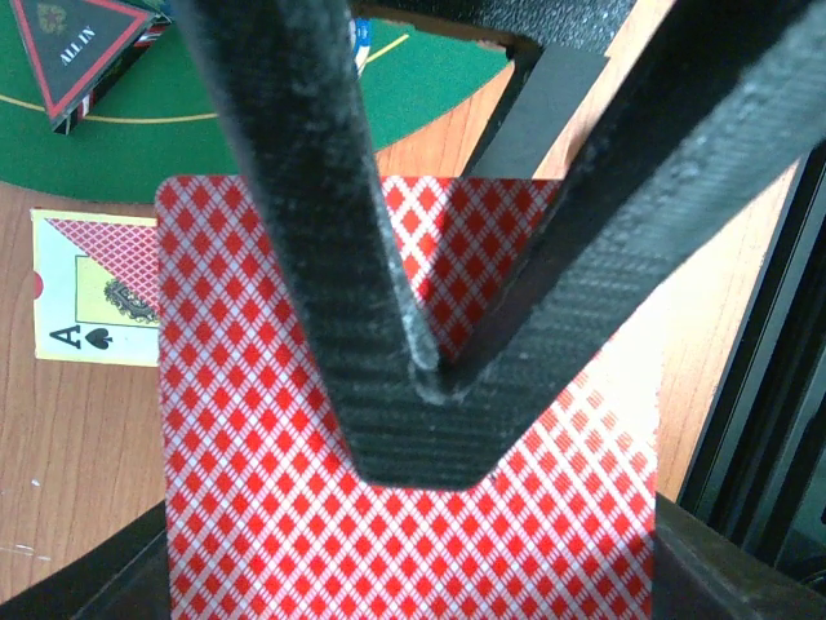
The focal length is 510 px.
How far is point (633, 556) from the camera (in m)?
0.065
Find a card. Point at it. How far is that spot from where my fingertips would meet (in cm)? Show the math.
Where the fingertips would meet: pixel (411, 494), depth ≈ 9.5 cm
Card: pixel (96, 261), depth ≈ 21.2 cm
Forward = object depth - fingertip depth = 21.2 - 9.5 = 11.7 cm
Right of the fingertips ≈ -13.3 cm
Down from the fingertips ≈ -5.6 cm
Straight-line distance = √(forward² + right² + down²) = √(11.7² + (-13.3)² + (-5.6)²) = 18.6 cm
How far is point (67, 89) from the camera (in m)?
0.211
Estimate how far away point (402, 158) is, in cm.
22.5
